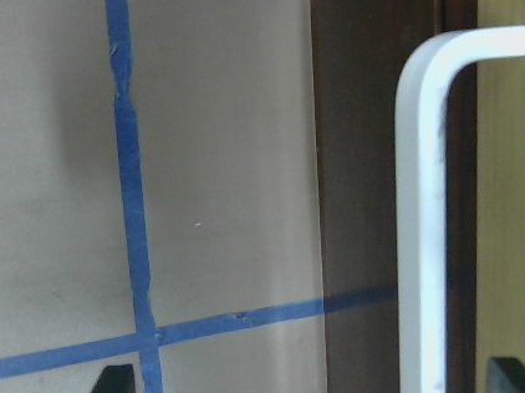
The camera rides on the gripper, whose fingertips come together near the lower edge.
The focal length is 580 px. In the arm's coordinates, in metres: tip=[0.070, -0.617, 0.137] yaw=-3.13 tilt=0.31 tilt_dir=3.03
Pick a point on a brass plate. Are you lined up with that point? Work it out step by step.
Brass plate: pixel (520, 179)
Going straight down, the gripper lands at: (203, 240)
Gap right in the image ≈ 0.058 m
Gap up in the image ≈ 0.052 m
Image right, in the arm's axes = (cos(yaw), sin(yaw)) = (cos(-3.13), sin(-3.13)) = (-1.000, -0.012)
Image up, in the arm's axes = (-sin(yaw), cos(yaw)) = (0.012, -1.000)
Move = gap right × image right + gap up × image up = 0.058 × (-1.000, -0.012) + 0.052 × (0.012, -1.000) = (-0.057, -0.053) m
Target = tip + move = (0.070, -0.617) + (-0.057, -0.053) = (0.013, -0.670) m
Distance to move = √((-0.057)² + (-0.053)²) = 0.078 m
Lined up (within 0.02 m)? 0.078 ≥ 0.02, so no
